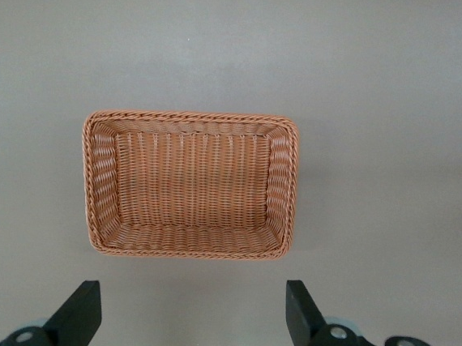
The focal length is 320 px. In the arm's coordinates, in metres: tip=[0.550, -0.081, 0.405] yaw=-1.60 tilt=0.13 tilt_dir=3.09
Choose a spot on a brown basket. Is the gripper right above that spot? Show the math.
Brown basket: pixel (183, 185)
Where the gripper would land: (208, 155)
Error right in the picture ≈ -0.047 m
Error up in the picture ≈ -0.053 m
Picture right, in the arm's axes = (cos(yaw), sin(yaw)) = (cos(-1.60), sin(-1.60)) = (-0.029, -1.000)
Picture up, in the arm's axes = (-sin(yaw), cos(yaw)) = (1.000, -0.029)
Move = error right × picture right + error up × picture up = -0.047 × (-0.029, -1.000) + (-0.053) × (1.000, -0.029) = (-0.052, 0.049) m
Target = tip + move = (0.550, -0.081) + (-0.052, 0.049) = (0.498, -0.032) m
Length of the move = √((-0.052)² + 0.049²) = 0.071 m
Lined up (within 0.02 m)? 0.071 ≥ 0.02, so no
